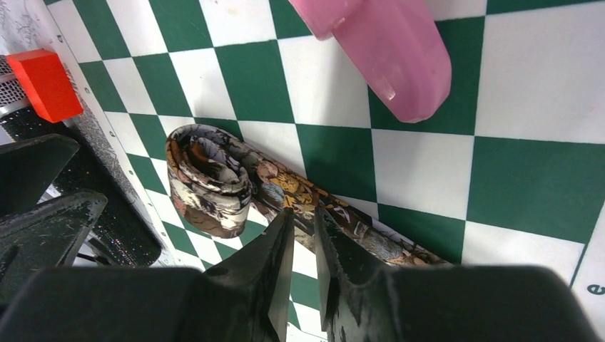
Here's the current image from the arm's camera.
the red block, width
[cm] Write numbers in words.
Three centimetres

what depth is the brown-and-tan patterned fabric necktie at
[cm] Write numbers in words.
Fifteen centimetres

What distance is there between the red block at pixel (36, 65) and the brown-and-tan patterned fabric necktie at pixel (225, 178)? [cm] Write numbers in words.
Twenty centimetres

